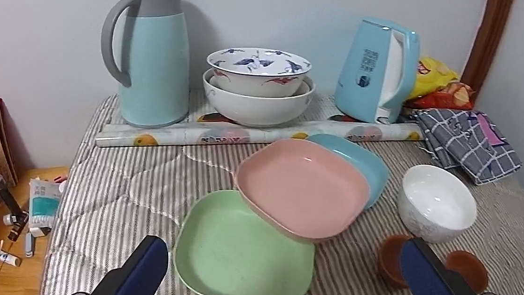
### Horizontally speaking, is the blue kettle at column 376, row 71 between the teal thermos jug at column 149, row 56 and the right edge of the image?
Yes.

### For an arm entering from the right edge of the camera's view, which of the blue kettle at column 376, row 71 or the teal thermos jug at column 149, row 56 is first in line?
The blue kettle.

